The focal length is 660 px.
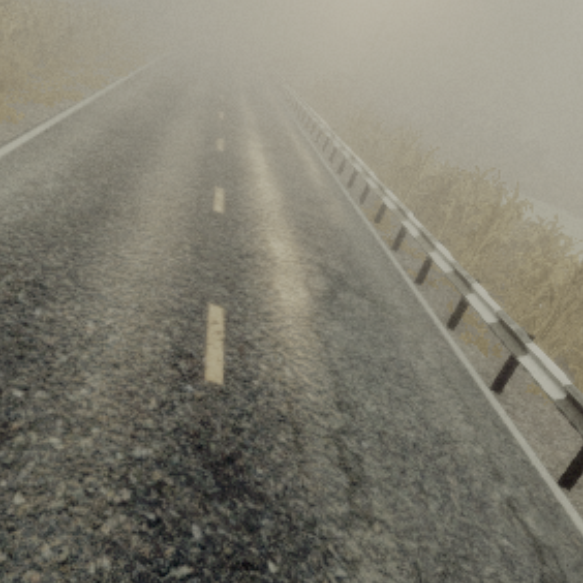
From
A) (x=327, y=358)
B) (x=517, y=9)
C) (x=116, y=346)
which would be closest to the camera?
(x=116, y=346)

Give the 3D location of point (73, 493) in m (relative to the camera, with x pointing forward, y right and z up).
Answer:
(3.89, -1.36, -1.26)

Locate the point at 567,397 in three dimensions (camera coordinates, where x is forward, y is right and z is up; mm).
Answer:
(7395, 2854, -1157)

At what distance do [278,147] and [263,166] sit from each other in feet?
13.8

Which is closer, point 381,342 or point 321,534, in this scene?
point 321,534

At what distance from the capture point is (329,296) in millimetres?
9429

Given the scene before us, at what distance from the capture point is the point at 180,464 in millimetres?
4576

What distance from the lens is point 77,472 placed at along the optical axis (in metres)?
4.07

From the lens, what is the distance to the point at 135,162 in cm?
1246

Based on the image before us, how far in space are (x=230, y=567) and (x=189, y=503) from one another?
0.55 meters

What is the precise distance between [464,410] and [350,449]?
7.91 feet

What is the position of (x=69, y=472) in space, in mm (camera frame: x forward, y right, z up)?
(4043, -1443, -1172)

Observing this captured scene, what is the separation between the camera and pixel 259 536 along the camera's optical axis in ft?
13.8

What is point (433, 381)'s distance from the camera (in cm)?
811

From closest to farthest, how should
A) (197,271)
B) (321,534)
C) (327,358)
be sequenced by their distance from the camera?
(321,534) → (327,358) → (197,271)

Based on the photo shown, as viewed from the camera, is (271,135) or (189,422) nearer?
(189,422)

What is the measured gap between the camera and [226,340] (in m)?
6.76

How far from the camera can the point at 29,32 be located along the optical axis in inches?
794

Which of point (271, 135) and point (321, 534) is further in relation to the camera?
point (271, 135)

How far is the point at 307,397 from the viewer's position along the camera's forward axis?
248 inches

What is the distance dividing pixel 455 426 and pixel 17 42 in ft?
60.5

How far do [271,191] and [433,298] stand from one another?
4317mm
